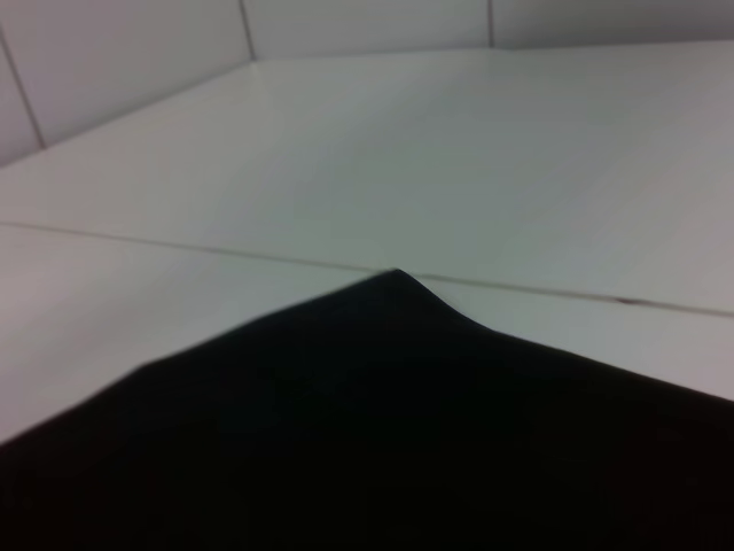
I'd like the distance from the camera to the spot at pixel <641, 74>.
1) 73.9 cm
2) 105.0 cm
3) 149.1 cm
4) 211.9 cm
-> 1)
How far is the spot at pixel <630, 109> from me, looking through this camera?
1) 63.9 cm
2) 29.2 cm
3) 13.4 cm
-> 1)
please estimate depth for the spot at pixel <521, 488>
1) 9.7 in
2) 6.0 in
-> 1)
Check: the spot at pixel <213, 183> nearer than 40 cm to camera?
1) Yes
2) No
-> 2)
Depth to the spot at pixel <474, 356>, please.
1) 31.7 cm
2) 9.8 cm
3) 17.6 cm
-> 1)
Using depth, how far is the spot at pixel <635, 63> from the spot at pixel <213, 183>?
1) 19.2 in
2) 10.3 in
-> 1)
